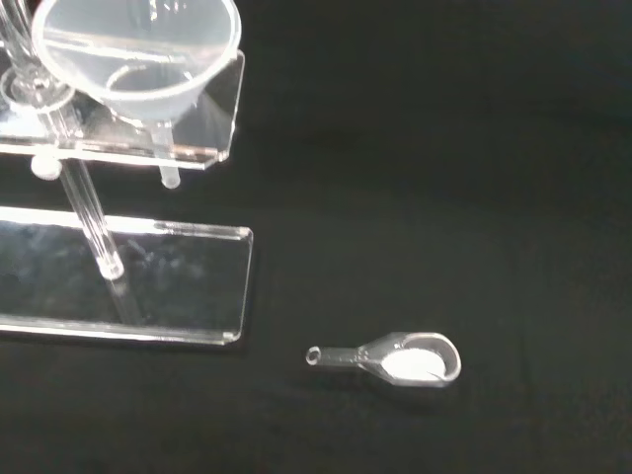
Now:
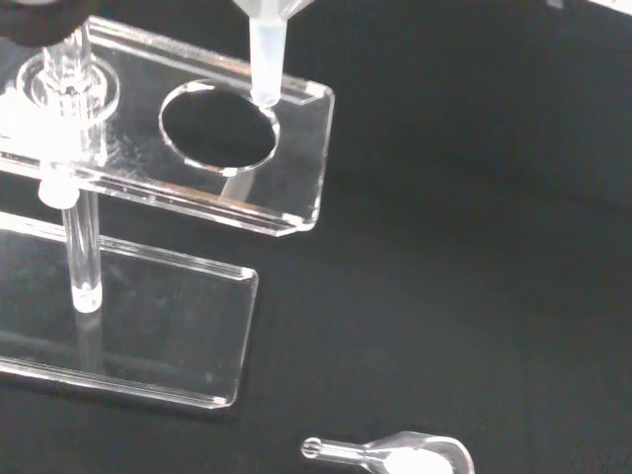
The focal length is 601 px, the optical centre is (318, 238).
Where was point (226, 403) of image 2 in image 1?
[234, 336]
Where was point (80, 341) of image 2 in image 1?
[113, 302]
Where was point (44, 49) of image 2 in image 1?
[13, 63]
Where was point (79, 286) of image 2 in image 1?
[100, 256]
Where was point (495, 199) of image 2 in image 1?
[467, 133]
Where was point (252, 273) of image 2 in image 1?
[247, 231]
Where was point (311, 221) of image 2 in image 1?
[227, 151]
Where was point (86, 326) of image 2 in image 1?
[116, 289]
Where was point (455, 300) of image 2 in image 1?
[434, 225]
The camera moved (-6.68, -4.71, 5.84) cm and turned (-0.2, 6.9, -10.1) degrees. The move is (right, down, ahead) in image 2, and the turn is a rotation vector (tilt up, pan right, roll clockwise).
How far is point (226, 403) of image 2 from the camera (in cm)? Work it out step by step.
In image 1: (234, 336)
Lens distortion: small
Corrected for the turn = (234, 336) rotated by (0.2, -6.9, 10.1) degrees = (143, 313)
Parallax in y = 313 - 403 = -90 px
Pixels from centre = 313 - 238 = 75 px
Depth = (focal length * move down - pixels from centre * move ahead) / parallax = (601 * (-4.71) - 75 * 5.84) / (-90) = (-2830.71 - 438) / (-90) = -3268.71 / (-90) = 36.3 cm
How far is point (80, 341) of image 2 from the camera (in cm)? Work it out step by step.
In image 1: (113, 302)
Lens distortion: small
Corrected for the turn = (113, 302) rotated by (0.2, -6.9, 10.1) degrees = (20, 258)
Parallax in y = 258 - 341 = -83 px
Pixels from centre = 258 - 238 = 20 px
Depth = (focal length * move down - pixels from centre * move ahead) / parallax = (601 * (-4.71) - 20 * 5.84) / (-83) = (-2830.71 - 116.8) / (-83) = -2947.51 / (-83) = 35.5 cm
